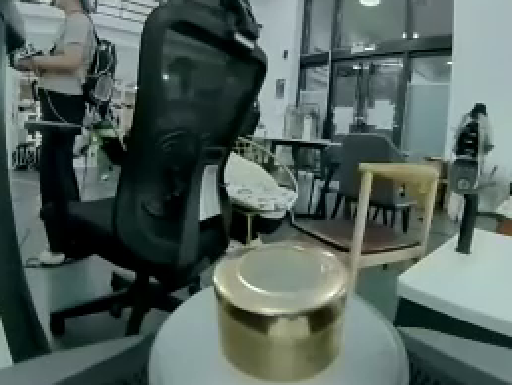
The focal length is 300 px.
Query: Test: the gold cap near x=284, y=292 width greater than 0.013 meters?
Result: Yes
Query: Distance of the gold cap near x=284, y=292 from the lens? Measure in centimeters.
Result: 5.4 centimeters
